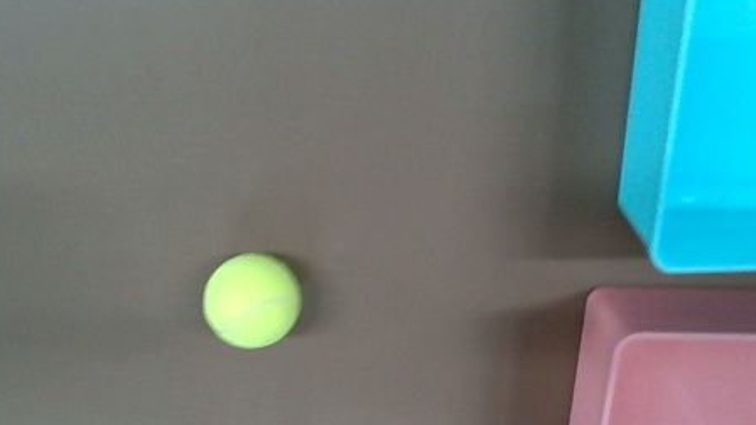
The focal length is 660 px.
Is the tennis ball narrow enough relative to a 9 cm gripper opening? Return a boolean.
true
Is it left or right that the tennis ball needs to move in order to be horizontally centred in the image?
right
